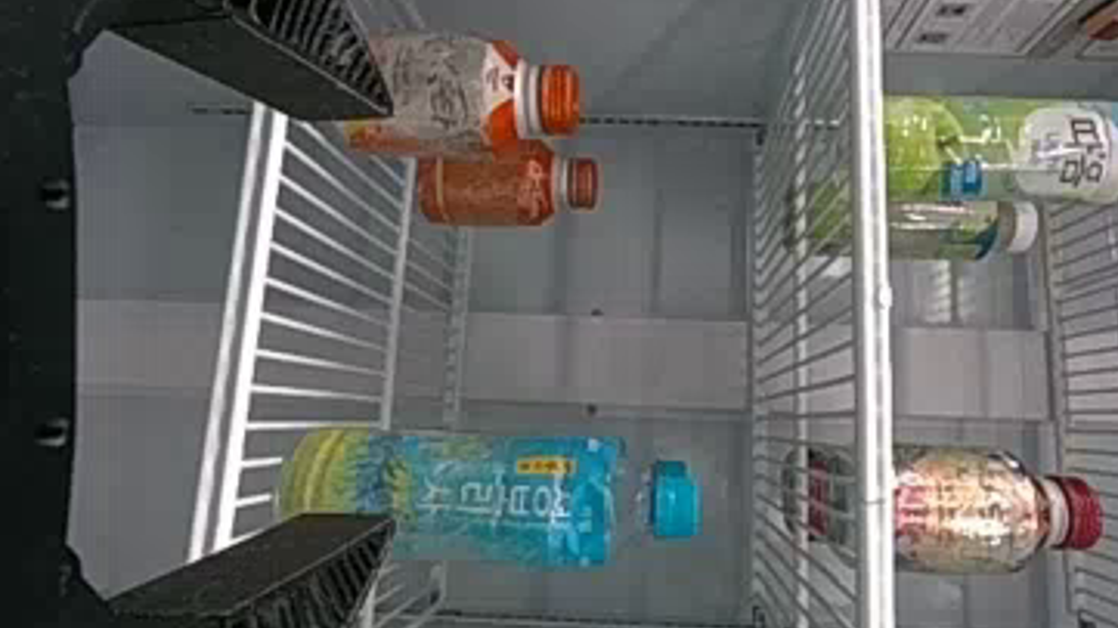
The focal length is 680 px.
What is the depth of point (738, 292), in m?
0.66
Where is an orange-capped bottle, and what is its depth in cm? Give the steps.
Pixel: (503, 193)
Endpoints: (419, 202), (599, 172)
Size in the image = √((599 − 419)² + (202 − 172)²) = 182 px
True size ≈ 13.3 cm
Depth = focal length × true size ÷ size in the image = 680 × 13.3 ÷ 182 = 49.7 cm
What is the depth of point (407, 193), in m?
0.48
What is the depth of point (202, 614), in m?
0.12
